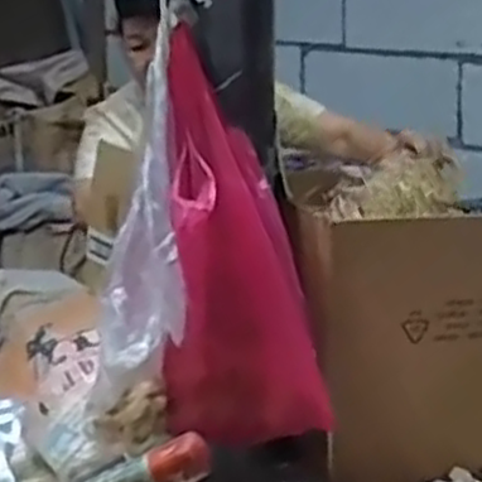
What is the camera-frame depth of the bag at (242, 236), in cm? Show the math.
Edge pixels: (184, 26), (226, 443)
Actual size across the view ≈ 33.5 cm
Apparent size = √((226 - 184)² + (443 - 26)²) = 419 px
Focal length ≈ 900 px
Depth = focal length × actual size / apparent size = 900 × 33.5 / 419 = 72.0 cm
